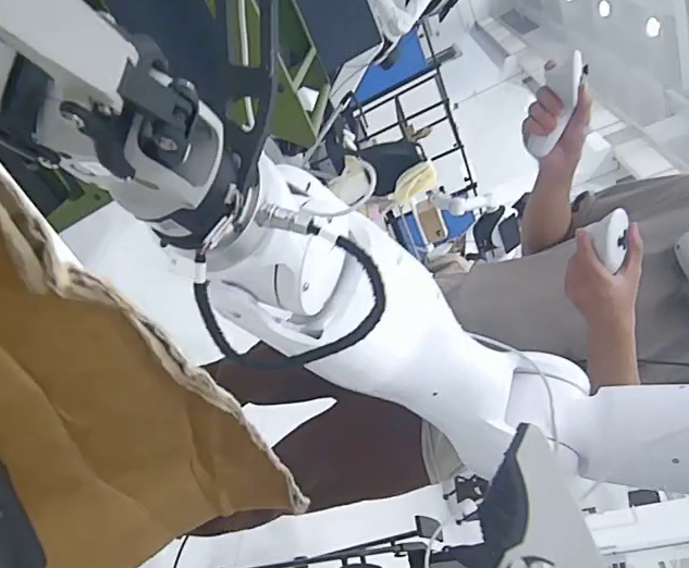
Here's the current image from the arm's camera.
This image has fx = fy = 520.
<question>How far is the spot at pixel (553,14) from me, looking through this camera? Tell me briefly.</question>
<answer>The range from the camera to the spot at pixel (553,14) is 6724 millimeters.</answer>
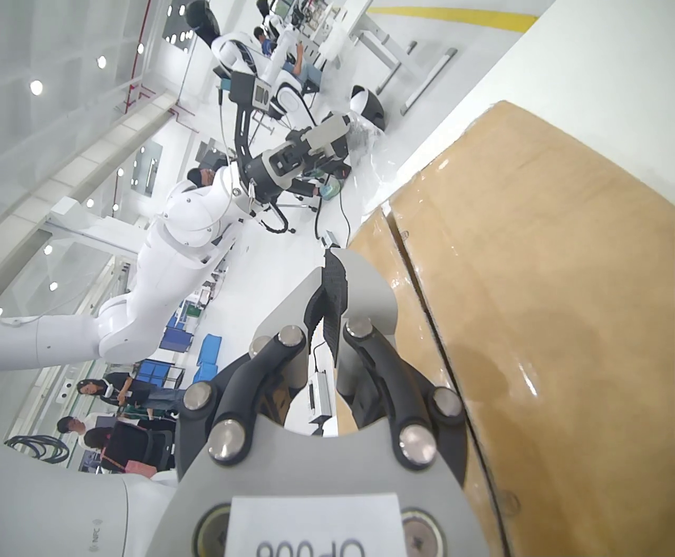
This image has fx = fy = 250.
<question>How far is the spot at pixel (577,278) from me, looking through this camera? Tell me briefly.</question>
<answer>The range from the camera to the spot at pixel (577,278) is 105 millimeters.</answer>
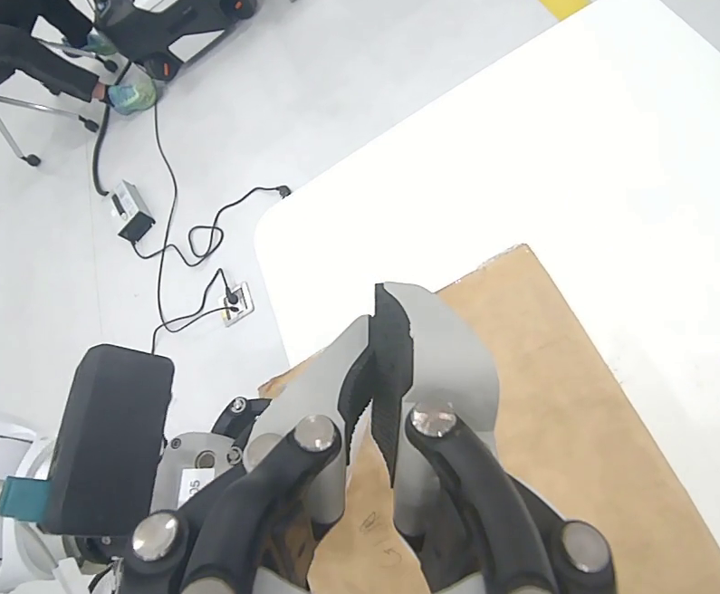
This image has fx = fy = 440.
<question>How far is the spot at pixel (619,115) from me, looking through this camera? Tell me briefly.</question>
<answer>The range from the camera to the spot at pixel (619,115) is 462 millimeters.</answer>
